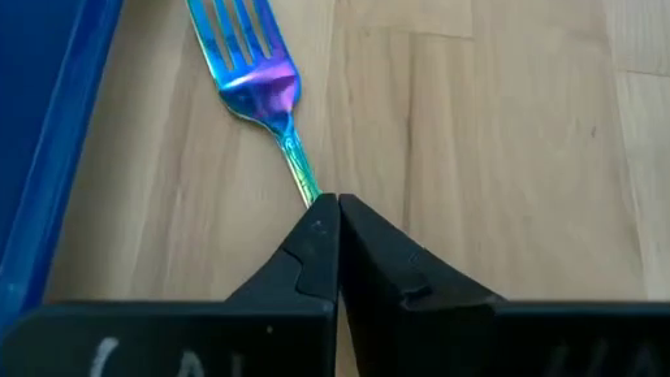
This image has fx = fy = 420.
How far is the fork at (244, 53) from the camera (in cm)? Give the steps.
Real size ≈ 2.3 cm
Endpoints: (208, 68), (282, 38)
Size in pixels = sqrt((282 - 208)^2 + (68 - 38)^2) = 80 px
Distance = focal length * real size / size in pixels = 420 * 2.3 / 80 = 12.1 cm
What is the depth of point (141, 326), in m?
0.034
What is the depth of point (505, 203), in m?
0.117
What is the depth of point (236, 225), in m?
0.113
